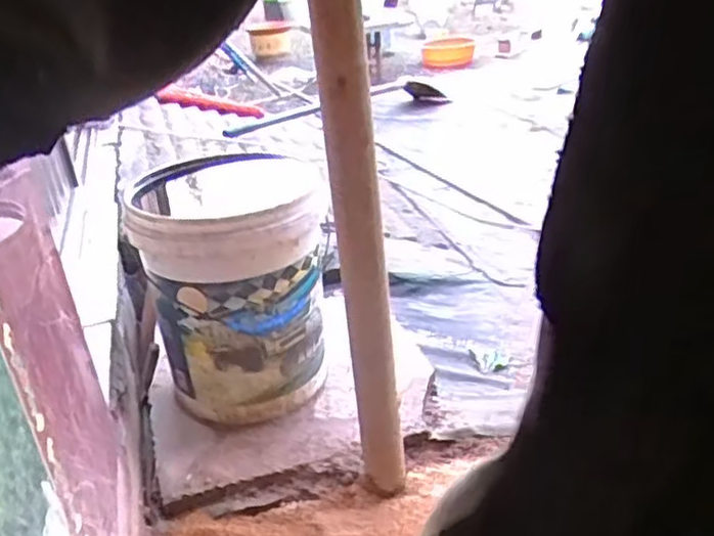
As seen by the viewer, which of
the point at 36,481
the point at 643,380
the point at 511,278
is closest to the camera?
the point at 643,380

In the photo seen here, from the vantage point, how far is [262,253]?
41.33 inches

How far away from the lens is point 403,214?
6.536 feet

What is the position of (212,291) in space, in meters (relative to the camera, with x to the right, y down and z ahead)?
(-0.209, 0.033, 1.048)

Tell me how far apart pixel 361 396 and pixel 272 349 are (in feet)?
0.616

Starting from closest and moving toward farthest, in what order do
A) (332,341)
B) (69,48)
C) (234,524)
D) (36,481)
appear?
1. (69,48)
2. (36,481)
3. (234,524)
4. (332,341)

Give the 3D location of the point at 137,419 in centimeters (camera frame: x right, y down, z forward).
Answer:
(-34.4, 23.8, 113.9)

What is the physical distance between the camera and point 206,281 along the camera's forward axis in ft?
3.400

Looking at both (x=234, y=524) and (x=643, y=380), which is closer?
(x=643, y=380)

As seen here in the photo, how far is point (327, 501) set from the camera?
3.403ft

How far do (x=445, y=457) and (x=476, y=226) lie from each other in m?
0.979

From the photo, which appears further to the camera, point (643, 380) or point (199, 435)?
point (199, 435)

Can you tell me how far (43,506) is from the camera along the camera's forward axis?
0.541m

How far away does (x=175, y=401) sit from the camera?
1.203 metres

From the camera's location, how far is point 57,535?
0.566 meters

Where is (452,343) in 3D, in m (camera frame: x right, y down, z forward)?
(0.192, 0.151, 1.454)

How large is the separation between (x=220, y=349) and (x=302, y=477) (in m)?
0.226

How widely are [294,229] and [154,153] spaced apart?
131.4 cm

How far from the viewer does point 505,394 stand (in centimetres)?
129.3

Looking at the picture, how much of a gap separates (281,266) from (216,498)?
0.346 metres

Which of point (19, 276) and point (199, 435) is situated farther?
point (199, 435)

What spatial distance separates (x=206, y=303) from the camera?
3.469 ft

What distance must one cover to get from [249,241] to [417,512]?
1.464 ft
